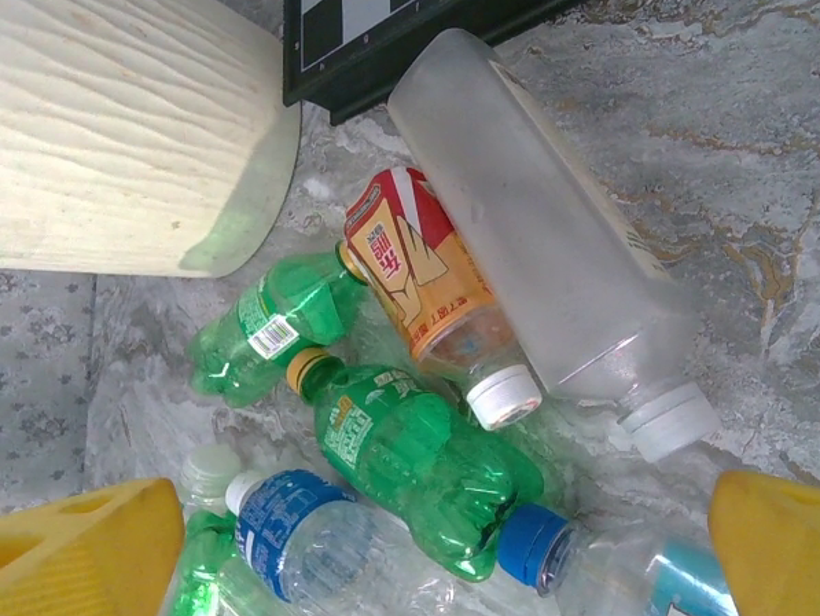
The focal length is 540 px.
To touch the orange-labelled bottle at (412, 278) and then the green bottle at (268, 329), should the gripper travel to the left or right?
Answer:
Left
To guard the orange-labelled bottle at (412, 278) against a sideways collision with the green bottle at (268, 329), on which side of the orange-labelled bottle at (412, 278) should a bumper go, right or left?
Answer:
Left
